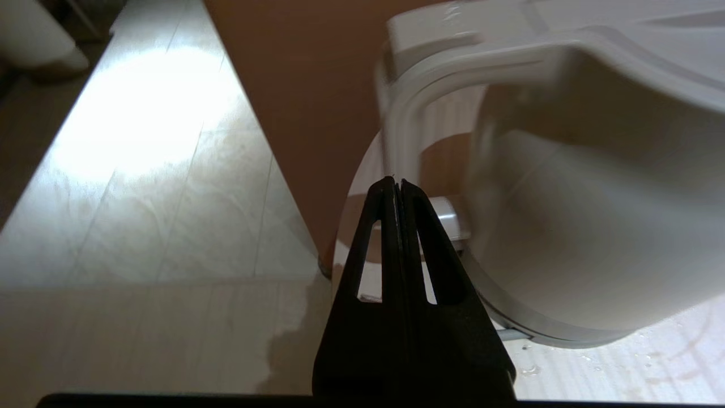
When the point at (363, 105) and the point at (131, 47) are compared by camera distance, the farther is the point at (131, 47).
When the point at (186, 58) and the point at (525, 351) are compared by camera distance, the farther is the point at (186, 58).
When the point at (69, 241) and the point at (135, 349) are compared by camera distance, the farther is the point at (69, 241).
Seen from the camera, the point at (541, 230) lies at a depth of 15.0 cm.
